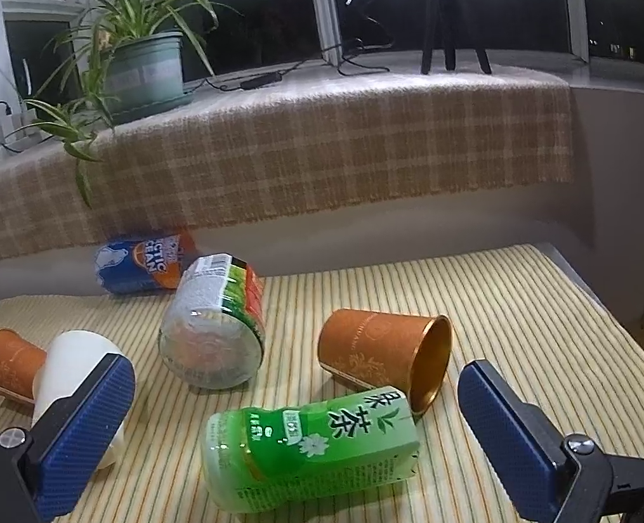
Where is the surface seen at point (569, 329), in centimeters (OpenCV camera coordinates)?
(23.3, 6.6, 31.0)

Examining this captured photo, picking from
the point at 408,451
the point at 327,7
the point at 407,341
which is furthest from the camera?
the point at 327,7

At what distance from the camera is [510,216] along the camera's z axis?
460 mm

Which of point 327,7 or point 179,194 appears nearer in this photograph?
point 179,194

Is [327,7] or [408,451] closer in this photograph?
[408,451]

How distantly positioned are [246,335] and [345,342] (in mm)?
72

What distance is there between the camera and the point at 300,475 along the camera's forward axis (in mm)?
187

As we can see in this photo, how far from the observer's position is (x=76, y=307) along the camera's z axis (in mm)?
432

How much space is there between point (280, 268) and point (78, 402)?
0.403m

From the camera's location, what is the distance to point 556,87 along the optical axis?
14.75 inches

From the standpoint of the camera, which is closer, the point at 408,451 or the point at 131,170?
the point at 408,451

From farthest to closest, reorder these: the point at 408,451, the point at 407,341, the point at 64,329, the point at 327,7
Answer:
the point at 327,7, the point at 64,329, the point at 407,341, the point at 408,451

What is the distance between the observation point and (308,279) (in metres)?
0.443

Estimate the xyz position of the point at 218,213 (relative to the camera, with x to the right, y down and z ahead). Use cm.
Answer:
(-12.0, -5.5, 44.0)

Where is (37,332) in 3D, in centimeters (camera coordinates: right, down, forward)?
(-35.2, 9.4, 38.7)

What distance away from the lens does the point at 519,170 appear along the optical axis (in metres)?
0.424

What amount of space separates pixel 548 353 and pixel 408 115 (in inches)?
10.88

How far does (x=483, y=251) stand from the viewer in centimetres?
44.6

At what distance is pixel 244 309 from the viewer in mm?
287

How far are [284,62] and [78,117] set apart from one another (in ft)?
2.764

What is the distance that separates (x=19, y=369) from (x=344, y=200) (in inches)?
15.07

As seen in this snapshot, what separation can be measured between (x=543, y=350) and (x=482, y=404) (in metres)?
0.255

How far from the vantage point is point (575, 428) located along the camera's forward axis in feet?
0.733
